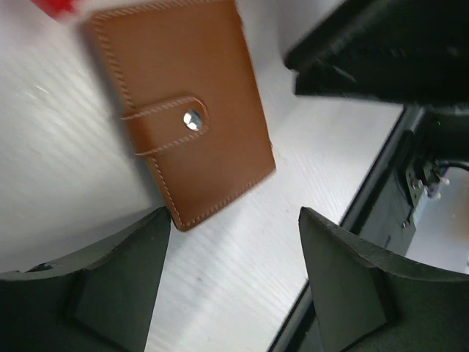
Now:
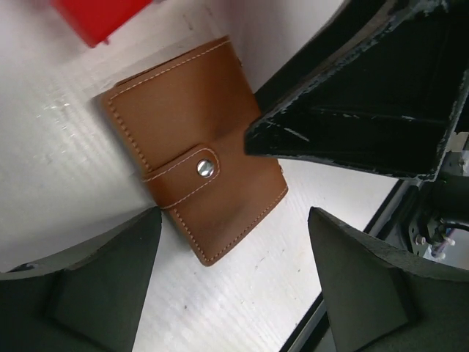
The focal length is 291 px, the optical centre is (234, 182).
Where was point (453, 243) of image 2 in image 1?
[447, 182]
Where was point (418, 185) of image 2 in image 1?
[413, 129]
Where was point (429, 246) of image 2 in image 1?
[425, 187]
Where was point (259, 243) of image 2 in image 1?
[263, 207]
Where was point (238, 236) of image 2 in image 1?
moved
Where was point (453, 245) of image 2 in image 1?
[448, 184]
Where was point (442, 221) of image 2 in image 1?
[436, 162]
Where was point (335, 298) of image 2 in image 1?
on the gripper
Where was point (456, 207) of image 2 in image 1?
[450, 147]
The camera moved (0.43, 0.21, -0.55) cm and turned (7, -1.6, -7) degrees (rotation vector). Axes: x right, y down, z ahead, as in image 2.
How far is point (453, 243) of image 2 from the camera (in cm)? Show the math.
Match in image 1: (447, 182)
Lens distortion: small
Corrected for the turn = (447, 182) rotated by (-7, 1.6, 7) degrees = (459, 246)
Disparity in x = 459 - 453 = 6 px, too small to triangulate
Estimated depth ~ 44.7 cm
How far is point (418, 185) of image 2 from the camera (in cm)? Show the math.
Match in image 1: (413, 129)
Lens distortion: small
Corrected for the turn = (413, 129) rotated by (-7, 1.6, 7) degrees = (426, 187)
Disparity in x = 426 - 418 = 8 px, too small to triangulate
Estimated depth ~ 36.2 cm
